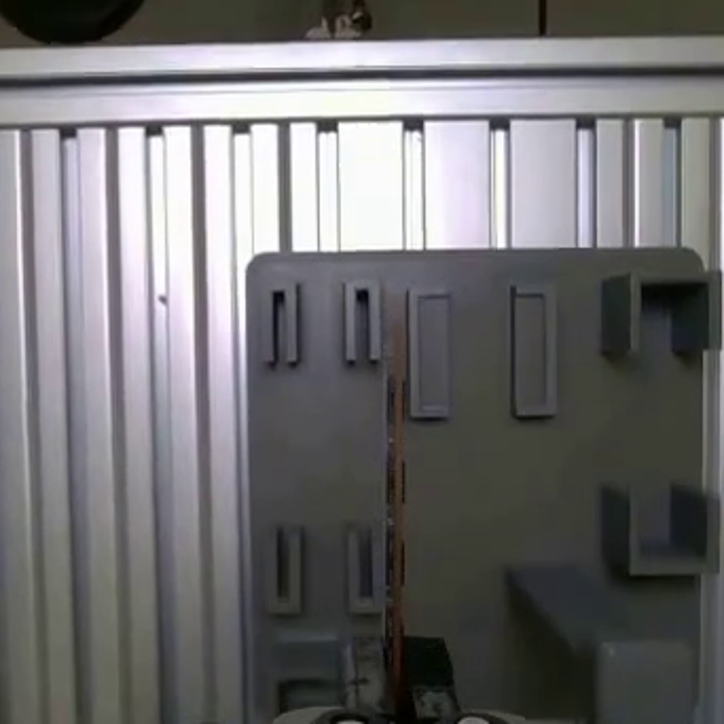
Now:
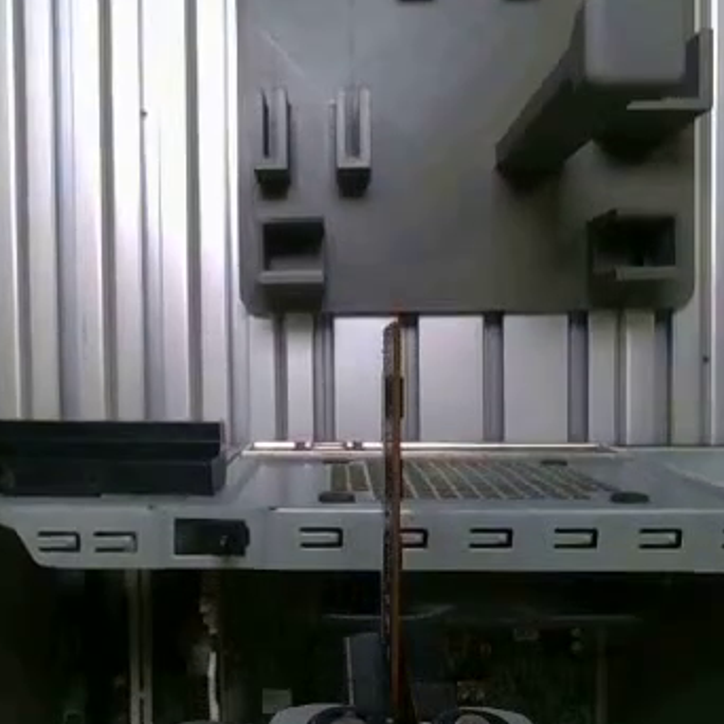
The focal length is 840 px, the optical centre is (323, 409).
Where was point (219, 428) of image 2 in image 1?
out of view
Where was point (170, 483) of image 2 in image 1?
out of view
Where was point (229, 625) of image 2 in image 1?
out of view
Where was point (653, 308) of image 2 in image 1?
hidden
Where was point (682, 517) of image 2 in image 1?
out of view
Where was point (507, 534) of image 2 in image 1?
out of view
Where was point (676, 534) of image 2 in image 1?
out of view
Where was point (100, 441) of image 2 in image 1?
out of view
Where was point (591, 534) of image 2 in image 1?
out of view
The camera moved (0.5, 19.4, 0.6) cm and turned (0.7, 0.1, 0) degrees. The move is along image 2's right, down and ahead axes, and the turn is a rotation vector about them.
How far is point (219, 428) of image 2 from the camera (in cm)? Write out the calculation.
In image 1: out of view, so can't triangulate
Estimated depth ≈ 25.5 cm
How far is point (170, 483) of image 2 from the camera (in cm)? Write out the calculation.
In image 1: out of view, so can't triangulate
Estimated depth ≈ 23.6 cm
